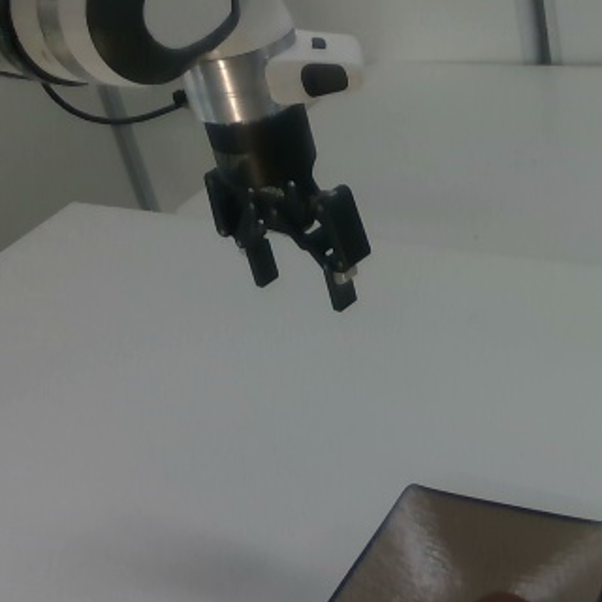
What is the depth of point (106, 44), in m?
0.683
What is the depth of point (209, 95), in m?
0.793
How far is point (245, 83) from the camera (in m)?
0.787
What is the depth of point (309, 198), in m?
0.848
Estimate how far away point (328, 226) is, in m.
0.838
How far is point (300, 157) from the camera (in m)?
0.838
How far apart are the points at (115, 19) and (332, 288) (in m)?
0.278
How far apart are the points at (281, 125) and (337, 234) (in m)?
0.088
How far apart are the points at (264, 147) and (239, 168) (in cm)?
2.6
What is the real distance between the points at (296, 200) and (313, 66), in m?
0.104
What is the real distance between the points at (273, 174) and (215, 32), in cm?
13.1
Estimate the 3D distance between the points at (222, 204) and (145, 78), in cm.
21.6
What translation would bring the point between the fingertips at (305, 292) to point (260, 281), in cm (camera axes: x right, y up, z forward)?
-4.0, 1.0, 1.8
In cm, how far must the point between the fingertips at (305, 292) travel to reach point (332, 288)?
5.4
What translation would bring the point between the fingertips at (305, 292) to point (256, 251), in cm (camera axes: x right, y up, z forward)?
-4.1, 3.4, 0.8
